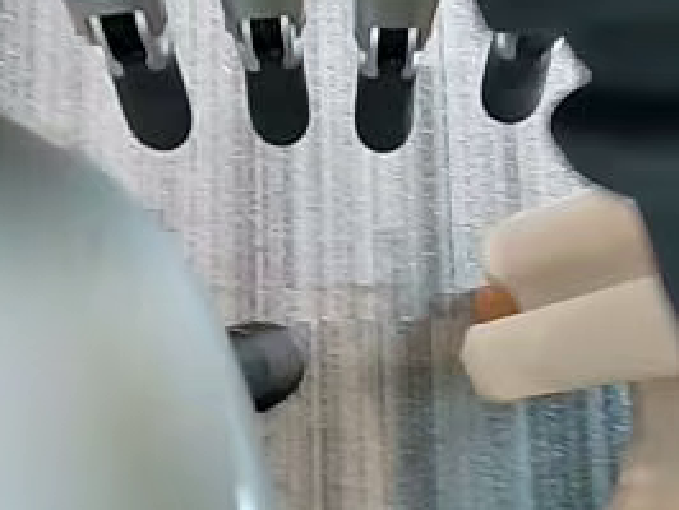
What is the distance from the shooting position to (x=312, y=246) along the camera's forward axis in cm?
59.1

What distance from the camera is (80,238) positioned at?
12.8cm

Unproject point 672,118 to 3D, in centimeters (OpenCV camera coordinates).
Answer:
(2.6, -1.1, 6.1)

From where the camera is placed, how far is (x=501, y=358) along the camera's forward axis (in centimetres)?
48.1

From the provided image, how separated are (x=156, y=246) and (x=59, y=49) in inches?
19.56

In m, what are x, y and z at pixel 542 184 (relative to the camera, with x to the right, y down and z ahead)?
(0.162, -0.057, 0.619)

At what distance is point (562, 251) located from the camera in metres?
0.485

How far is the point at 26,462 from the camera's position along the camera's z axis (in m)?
0.108

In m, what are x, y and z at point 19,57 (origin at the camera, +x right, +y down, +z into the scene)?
(-0.244, -0.151, 0.581)

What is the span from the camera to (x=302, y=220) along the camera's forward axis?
591 millimetres

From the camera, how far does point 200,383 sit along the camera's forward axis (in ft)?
0.470

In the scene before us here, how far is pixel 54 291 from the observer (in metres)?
0.120

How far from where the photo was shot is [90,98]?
1.908 feet
